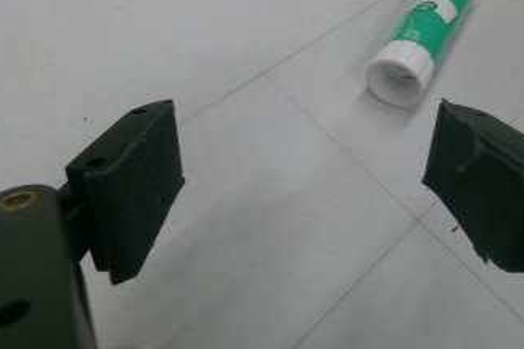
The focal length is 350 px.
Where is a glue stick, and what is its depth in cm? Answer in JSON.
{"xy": [421, 31], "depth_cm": 14.6}
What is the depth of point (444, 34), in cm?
14.9
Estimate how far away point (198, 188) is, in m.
0.14
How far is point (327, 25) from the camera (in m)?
0.18
